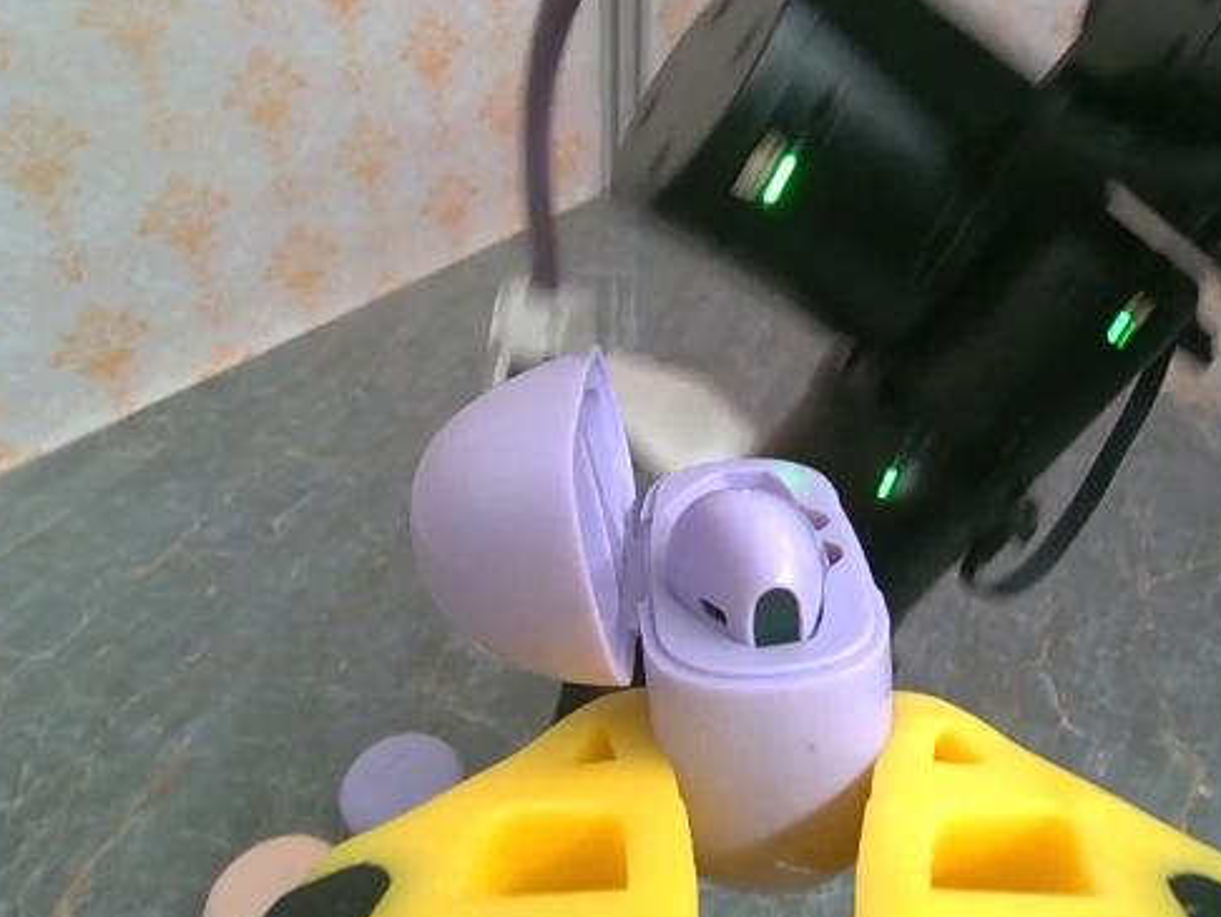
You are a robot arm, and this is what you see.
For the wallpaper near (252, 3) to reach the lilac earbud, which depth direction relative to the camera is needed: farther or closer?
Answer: Closer
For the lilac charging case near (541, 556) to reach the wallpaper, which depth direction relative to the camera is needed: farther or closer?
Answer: Farther
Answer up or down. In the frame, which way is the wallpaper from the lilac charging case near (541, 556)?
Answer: Up
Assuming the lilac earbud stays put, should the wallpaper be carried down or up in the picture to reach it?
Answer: Down
